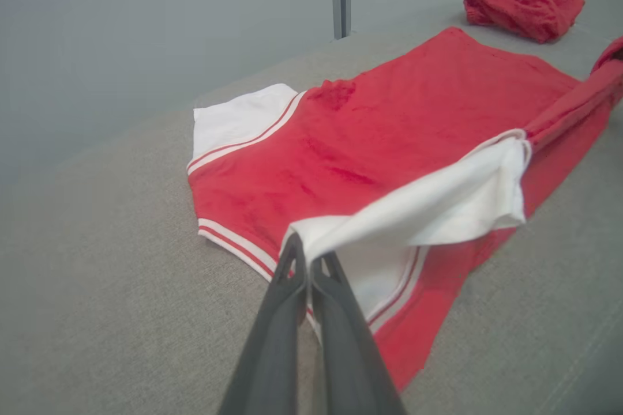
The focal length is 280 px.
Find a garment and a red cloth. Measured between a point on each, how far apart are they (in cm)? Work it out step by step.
Garment: pixel (373, 163), depth ≈ 24.9 cm
Red cloth: pixel (540, 19), depth ≈ 36.6 cm
Gap across the image ≈ 34.2 cm
Depth gap = 36.6 - 24.9 = 11.7 cm
Distance = √(gap across the image² + depth gap²) = √(34.2² + 11.7²) = 36.1 cm
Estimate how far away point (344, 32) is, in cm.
77.5
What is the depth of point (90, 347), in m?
0.17
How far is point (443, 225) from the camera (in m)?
0.13
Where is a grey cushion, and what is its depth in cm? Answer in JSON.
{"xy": [101, 304], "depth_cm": 19.2}
